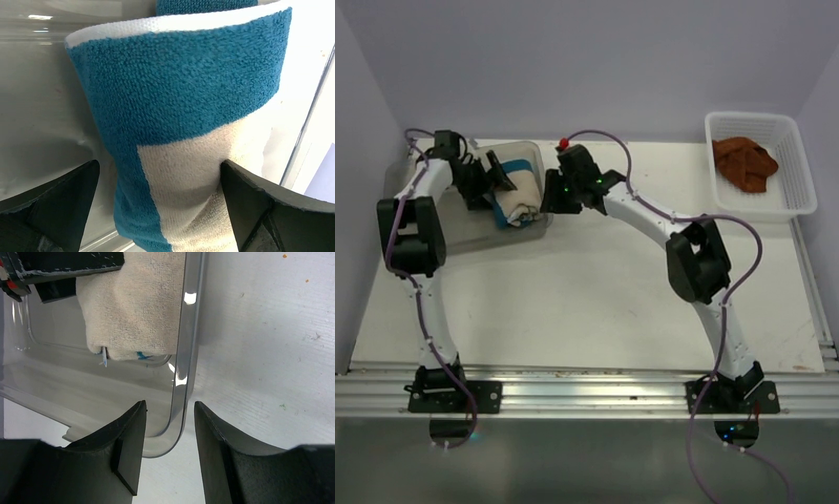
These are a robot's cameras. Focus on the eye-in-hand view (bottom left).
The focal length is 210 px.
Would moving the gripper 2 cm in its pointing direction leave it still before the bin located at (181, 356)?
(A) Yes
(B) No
A
